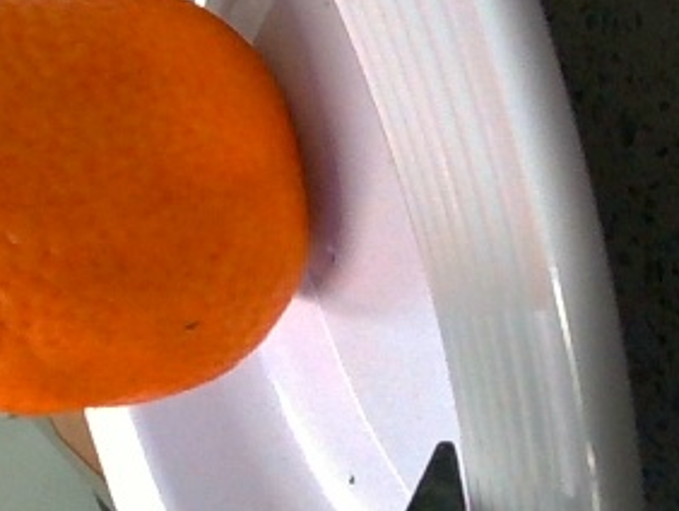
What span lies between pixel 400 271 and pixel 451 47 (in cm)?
8.9

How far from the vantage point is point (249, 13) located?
0.159 meters

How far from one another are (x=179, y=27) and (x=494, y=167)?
0.296 ft

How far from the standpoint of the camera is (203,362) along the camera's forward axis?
0.476ft

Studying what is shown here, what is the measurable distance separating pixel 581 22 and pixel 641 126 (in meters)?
0.014

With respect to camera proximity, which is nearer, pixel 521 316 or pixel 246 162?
pixel 521 316

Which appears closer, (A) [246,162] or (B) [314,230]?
(A) [246,162]

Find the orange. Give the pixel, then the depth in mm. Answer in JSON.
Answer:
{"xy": [63, 194], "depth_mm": 126}

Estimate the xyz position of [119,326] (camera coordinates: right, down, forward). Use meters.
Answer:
(-0.030, 0.010, 0.132)

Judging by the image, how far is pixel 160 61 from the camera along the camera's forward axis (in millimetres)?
136

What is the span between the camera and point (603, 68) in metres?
0.109

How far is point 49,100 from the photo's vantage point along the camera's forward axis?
5.05 inches

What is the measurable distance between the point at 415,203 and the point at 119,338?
0.070 m

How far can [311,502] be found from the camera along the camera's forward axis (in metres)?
0.196

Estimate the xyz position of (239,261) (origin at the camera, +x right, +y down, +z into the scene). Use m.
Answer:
(-0.014, 0.001, 0.140)

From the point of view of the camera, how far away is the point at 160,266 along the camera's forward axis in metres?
0.132

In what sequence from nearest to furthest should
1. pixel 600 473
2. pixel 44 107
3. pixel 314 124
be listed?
1. pixel 600 473
2. pixel 44 107
3. pixel 314 124

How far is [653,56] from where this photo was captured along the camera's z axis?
0.102m
